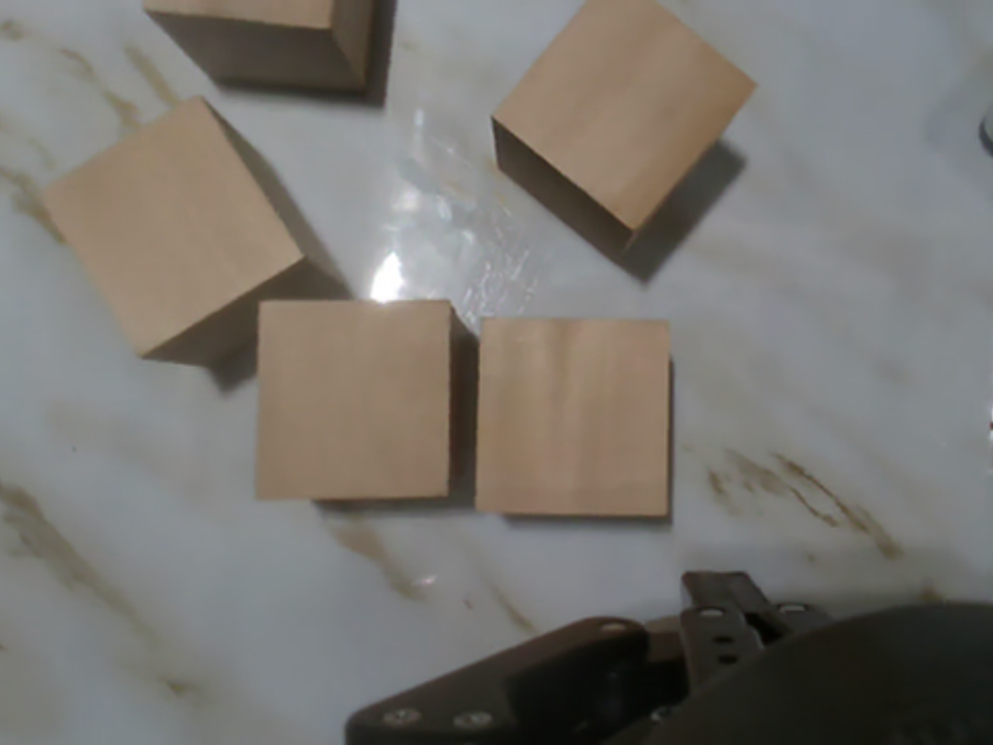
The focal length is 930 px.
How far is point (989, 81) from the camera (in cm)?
35.5
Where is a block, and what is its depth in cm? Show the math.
Pixel: (576, 373)
Edge pixels: (571, 513), (575, 321)
Apparent size = sqrt((575 - 571)**2 + (513 - 321)**2) = 192 px
Actual size ~ 5.9 cm
Depth = focal length * actual size / apparent size = 930 * 5.9 / 192 = 28.6 cm
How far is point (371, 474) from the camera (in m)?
0.28
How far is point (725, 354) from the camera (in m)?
0.35
